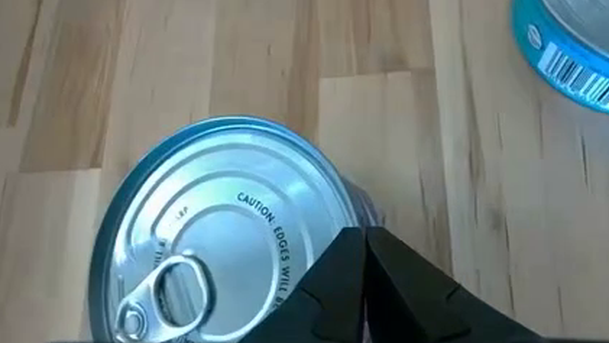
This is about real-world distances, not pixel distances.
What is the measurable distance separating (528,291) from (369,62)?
0.098 m

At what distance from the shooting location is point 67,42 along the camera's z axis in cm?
21.3

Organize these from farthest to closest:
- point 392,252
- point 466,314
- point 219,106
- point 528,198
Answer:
point 219,106
point 528,198
point 392,252
point 466,314

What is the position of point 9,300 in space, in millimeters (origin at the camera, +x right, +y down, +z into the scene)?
(-112, 49, 181)

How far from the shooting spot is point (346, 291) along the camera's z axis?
7.2 centimetres

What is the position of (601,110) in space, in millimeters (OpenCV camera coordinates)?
(98, -20, 150)

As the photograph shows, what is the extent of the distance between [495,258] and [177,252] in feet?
0.322

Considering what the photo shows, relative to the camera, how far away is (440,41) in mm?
174

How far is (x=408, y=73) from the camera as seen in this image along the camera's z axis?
17.3 centimetres

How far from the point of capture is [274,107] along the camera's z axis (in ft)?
0.594

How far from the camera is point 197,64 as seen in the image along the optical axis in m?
0.194

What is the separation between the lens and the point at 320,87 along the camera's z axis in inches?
7.07

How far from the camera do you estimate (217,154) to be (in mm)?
124

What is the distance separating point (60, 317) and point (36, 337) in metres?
0.011

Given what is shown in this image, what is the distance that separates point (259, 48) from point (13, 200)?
11.7cm

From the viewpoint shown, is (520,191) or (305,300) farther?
(520,191)

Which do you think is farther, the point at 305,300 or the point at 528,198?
the point at 528,198

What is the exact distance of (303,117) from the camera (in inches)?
6.98

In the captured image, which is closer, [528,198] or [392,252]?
[392,252]

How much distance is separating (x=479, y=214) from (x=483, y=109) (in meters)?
0.038

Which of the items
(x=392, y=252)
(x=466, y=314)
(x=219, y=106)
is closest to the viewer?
(x=466, y=314)

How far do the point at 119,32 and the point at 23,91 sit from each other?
4.9 cm

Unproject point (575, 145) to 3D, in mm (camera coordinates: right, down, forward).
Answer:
(91, -9, 153)
